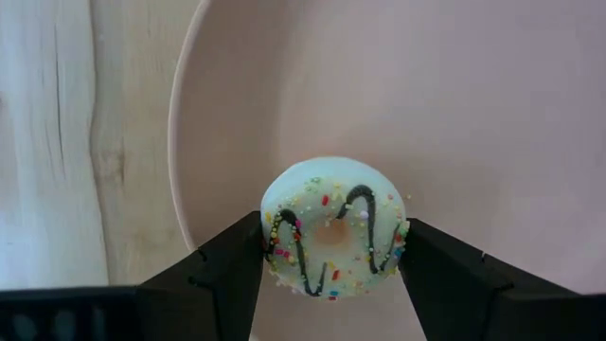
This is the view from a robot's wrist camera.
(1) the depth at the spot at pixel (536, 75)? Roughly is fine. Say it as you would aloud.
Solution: Eleven centimetres
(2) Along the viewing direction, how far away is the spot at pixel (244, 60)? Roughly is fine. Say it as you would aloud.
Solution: Ten centimetres
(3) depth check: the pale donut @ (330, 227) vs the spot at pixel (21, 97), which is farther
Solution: The spot at pixel (21, 97)
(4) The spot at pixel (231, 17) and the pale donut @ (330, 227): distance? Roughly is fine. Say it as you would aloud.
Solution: Seven centimetres
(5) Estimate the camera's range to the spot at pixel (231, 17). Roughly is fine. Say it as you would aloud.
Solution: Nine centimetres
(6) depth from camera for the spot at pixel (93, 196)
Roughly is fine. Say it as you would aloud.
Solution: Twelve centimetres
